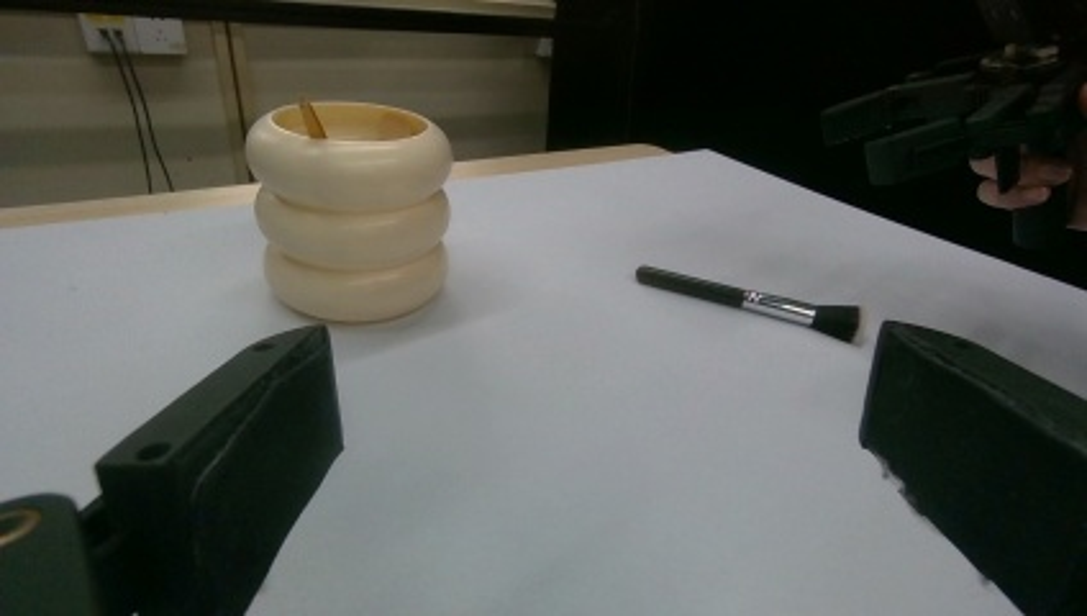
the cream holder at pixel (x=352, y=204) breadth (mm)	96
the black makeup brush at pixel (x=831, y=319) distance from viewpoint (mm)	353
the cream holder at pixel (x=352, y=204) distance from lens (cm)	26.3
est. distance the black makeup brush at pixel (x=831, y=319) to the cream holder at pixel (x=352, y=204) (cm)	29.5
